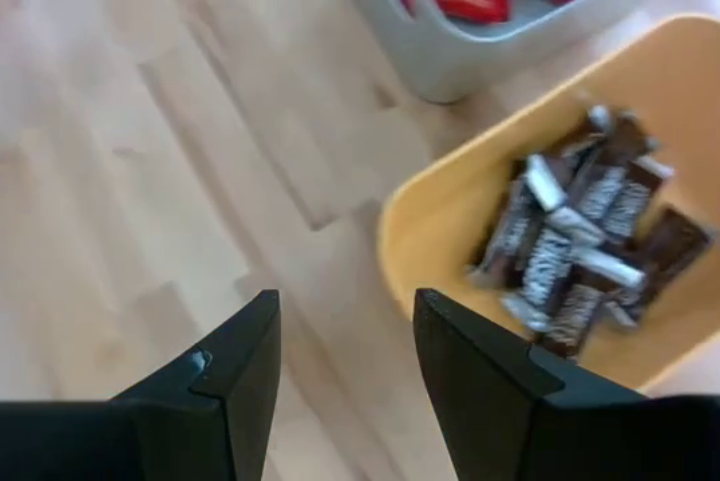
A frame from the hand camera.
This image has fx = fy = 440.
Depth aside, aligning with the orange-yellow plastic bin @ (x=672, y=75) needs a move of 17.5 centimetres to the right and 5.6 centimetres up.
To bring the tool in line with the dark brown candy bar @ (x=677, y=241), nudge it right.
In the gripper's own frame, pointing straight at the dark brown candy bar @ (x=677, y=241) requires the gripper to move down.
